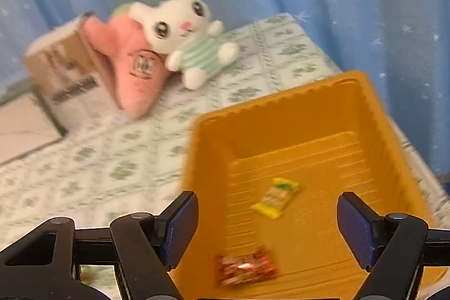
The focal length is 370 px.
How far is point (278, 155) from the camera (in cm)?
44.1
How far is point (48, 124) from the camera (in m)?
0.630
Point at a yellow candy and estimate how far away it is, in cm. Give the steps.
Position in the image: (276, 197)
Endpoints: (263, 215), (288, 179)
Apparent size = √((288 − 263)² + (215 − 179)²) = 44 px
Physical size ≈ 4.7 cm
Depth = focal length × physical size ÷ apparent size = 370 × 4.7 ÷ 44 = 39.5 cm
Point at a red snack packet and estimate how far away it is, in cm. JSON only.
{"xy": [247, 265], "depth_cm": 31.4}
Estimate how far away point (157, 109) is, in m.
0.616
